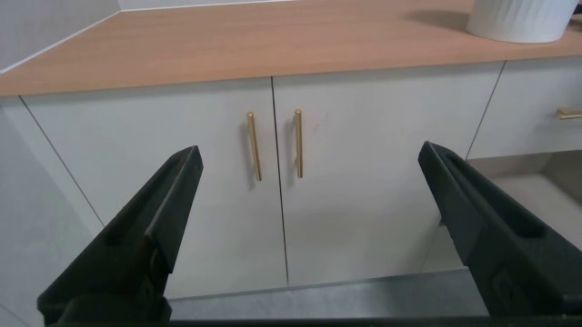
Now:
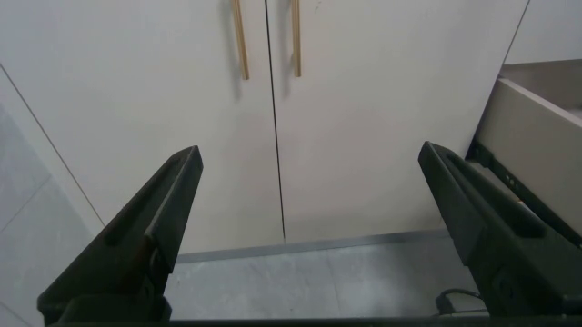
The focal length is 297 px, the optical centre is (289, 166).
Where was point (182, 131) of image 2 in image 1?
[205, 211]
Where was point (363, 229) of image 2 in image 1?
[356, 273]
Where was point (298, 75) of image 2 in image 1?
[301, 176]
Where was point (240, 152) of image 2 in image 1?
[252, 223]
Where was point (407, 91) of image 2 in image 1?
[390, 178]
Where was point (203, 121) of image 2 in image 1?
[223, 204]
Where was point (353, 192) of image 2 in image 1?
[346, 247]
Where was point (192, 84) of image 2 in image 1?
[215, 180]
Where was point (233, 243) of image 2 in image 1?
[244, 286]
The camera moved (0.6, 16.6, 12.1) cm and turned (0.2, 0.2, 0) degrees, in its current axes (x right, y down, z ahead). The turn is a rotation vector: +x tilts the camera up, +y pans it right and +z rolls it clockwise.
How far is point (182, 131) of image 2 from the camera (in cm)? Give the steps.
In image 1: (205, 211)
Lens distortion: small
Corrected for the turn = (205, 211) rotated by (-0.2, -0.2, 0) degrees = (204, 212)
Shift in y = 212 - 131 = 81 px
Pixels from centre = 212 - 166 = 46 px
Depth = (focal length × move down - pixels from centre × move ahead) / shift = (297 × 16.6 - 46 × 12.1) / 81 = (4930.2 - 556.6) / 81 = 4373.6 / 81 = 54.0 cm
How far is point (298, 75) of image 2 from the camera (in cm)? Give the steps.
In image 1: (301, 176)
Lens distortion: small
Corrected for the turn = (301, 176) rotated by (-0.2, -0.2, 0) degrees = (300, 177)
Shift in y = 177 - 75 = 102 px
Pixels from centre = 177 - 166 = 11 px
Depth = (focal length × move down - pixels from centre × move ahead) / shift = (297 × 16.6 - 11 × 12.1) / 102 = (4930.2 - 133.1) / 102 = 4797.1 / 102 = 47.0 cm
